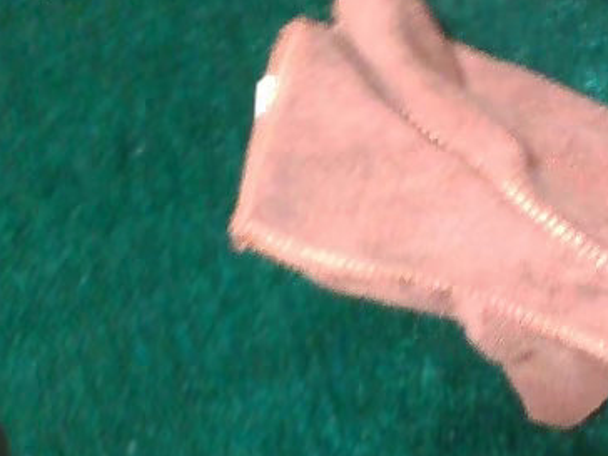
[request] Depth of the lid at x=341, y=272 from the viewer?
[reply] I'd need a view that shows the lid, and this one doesn't.
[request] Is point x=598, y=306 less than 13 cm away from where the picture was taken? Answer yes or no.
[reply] No
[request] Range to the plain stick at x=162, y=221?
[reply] I can't tell, because I don't see any plain stick.
